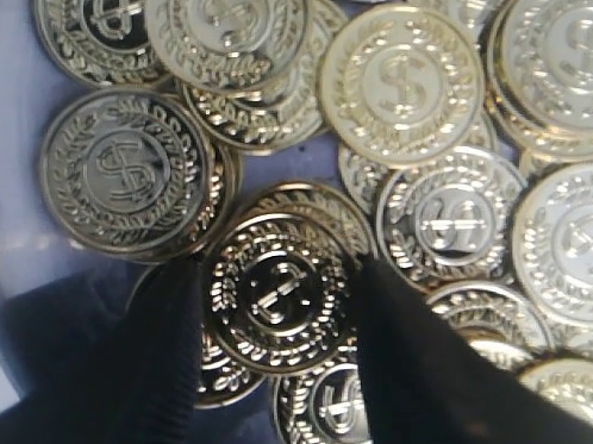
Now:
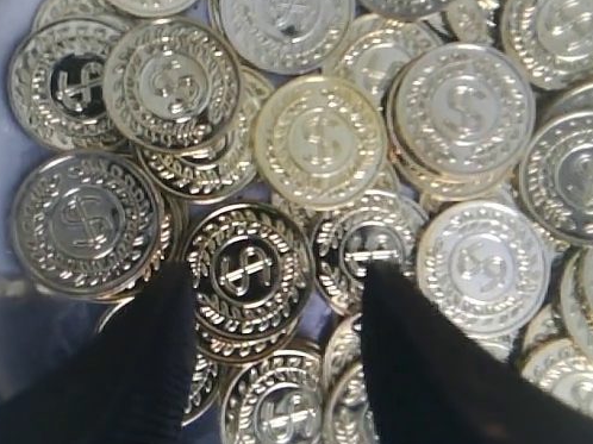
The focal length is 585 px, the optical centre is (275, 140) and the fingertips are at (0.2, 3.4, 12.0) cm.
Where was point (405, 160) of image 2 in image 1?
[507, 110]
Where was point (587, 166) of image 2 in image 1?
out of view
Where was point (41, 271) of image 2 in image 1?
[73, 225]
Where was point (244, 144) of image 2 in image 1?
[310, 86]
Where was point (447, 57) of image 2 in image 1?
out of view
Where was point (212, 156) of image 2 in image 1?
[271, 99]
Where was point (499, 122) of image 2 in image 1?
out of view
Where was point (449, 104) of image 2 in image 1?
[569, 42]
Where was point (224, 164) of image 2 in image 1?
[285, 110]
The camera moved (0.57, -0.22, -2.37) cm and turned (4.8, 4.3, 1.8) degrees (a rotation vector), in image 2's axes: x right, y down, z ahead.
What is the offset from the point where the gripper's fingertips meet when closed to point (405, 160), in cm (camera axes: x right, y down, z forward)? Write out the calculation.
Match in image 1: (507, 110)
Lens distortion: small
Corrected for the turn = (507, 110) rotated by (-4.8, -4.3, -1.8) degrees = (457, 153)
Disparity in x = 457 - 405 = 52 px
Pixels from centre = 457 - 275 = 182 px
Depth = (focal length × move right - pixels from centre × move ahead) / disparity = (585 × 0.57 - 182 × (-2.37)) / 52 = (333.45 - (-431.34)) / 52 = 764.79 / 52 = 14.7 cm
Right of the camera = (x - centre x) × depth / focal length = (405 - 275) × 14.7 / 585 = 3.3 cm
Down from the camera = (y - centre y) × depth / focal length = (160 - 140) × 14.7 / 585 = 0.5 cm
Offset = (right, down, depth) - fingertips = (3.3, 0.5, 14.7) - (0.2, 3.4, 12.0) = (3.1, -2.9, 2.7) cm
Would closing now pinch that exact spot? no
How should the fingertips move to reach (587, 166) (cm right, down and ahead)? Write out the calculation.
Match in image 1: out of view, so can't triangulate
Depth by eye ≈ 15.1 cm
Right of the camera = (x - centre x) × depth / focal length = (587 - 275) × 15.1 / 585 = 8.1 cm
Down from the camera = (y - centre y) × depth / focal length = (166 - 140) × 15.1 / 585 = 0.7 cm
Offset = (right, down, depth) - fingertips = (8.1, 0.7, 15.1) - (0.2, 3.4, 12.0) = (7.9, -2.7, 3.1) cm
Would closing now pinch that exact spot? no
